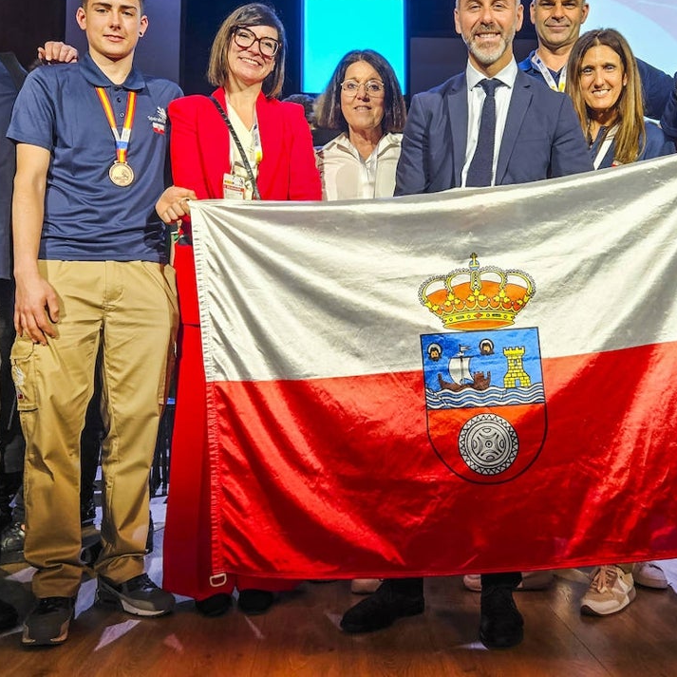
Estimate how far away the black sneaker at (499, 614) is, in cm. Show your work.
Edge pixels: (501, 587), (501, 649)
Physical size across the view ≈ 16.0 cm
Size in pixels = 649 - 587 = 62 px
Focal length ≈ 800 px
Distance from the camera = focal length * physical size / size in pixels = 800 * 16.0 / 62 = 206.5 cm
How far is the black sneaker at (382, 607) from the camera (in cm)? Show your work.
Edge pixels: (339, 623), (423, 588)
Physical size across the view ≈ 24.8 cm
Size in pixels = sqrt((423 - 339)^2 + (623 - 588)^2) = 91 px
Distance from the camera = focal length * physical size / size in pixels = 800 * 24.8 / 91 = 218.0 cm
